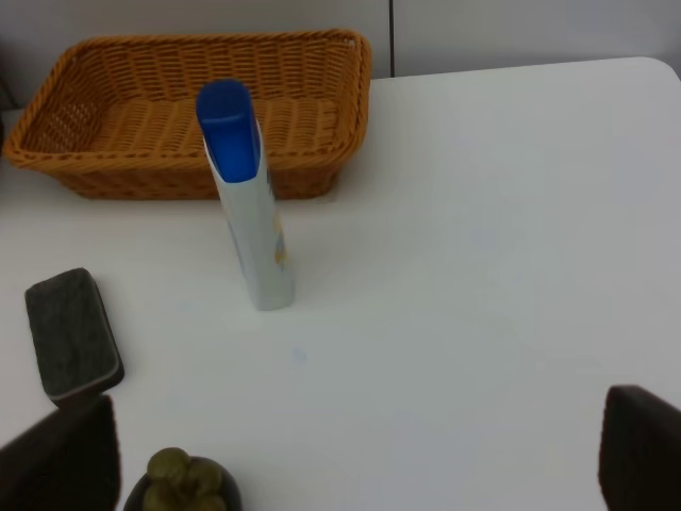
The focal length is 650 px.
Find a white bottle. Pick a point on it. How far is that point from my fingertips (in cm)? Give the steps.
Where the fingertips would meet: pixel (356, 417), depth ≈ 12.0 cm
White bottle: pixel (232, 137), depth ≈ 35.8 cm
Forward = object depth - fingertip depth = 35.8 - 12.0 = 23.8 cm
Right of the fingertips ≈ -6.3 cm
Down from the fingertips ≈ -9.5 cm
Total distance = √(forward² + right² + down²) = √(23.8² + (-6.3)² + (-9.5)²) = 26.4 cm
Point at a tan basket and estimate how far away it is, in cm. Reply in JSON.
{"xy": [110, 127], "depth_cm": 63.3}
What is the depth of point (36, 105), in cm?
55.5
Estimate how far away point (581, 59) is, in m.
0.698
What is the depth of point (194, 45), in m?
0.622
